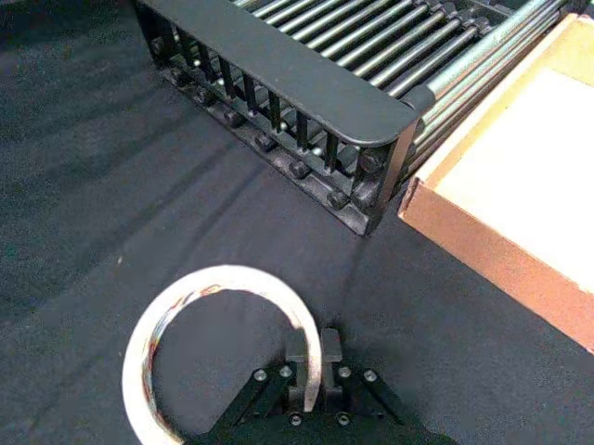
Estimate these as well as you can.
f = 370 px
Q1. Say which is more distant from the camera: point (210, 400) or the white tape at pixel (223, 275).
A. point (210, 400)
B. the white tape at pixel (223, 275)
A1. B.

Q2. I'd like to know which is nearer the camera: point (179, 88) or point (443, 267).
A. point (443, 267)
B. point (179, 88)
A2. A.

Q3. Depth reading at point (207, 316)?
A. 631mm
B. 106mm
C. 349mm
D. 192mm
A3. D.

Q4. Is point (178, 326) nearer to the point the photo was taken from than point (24, 189)?
A. No
B. Yes
A4. B.

Q5. Checking: how far is point (207, 316) from the white tape at pixel (223, 275)?
A. 23mm
B. 11mm
A5. A.

Q6. Point (556, 362) — depth?
A. 93mm
B. 177mm
C. 335mm
D. 636mm
A6. B.

Q7. how far apart point (210, 400) and point (179, 88)
A. 131mm
B. 397mm
C. 228mm
D. 75mm
A7. C.

Q8. How long would a straight line from point (556, 362) to point (178, 326) be?
A. 350mm
B. 190mm
A8. B.

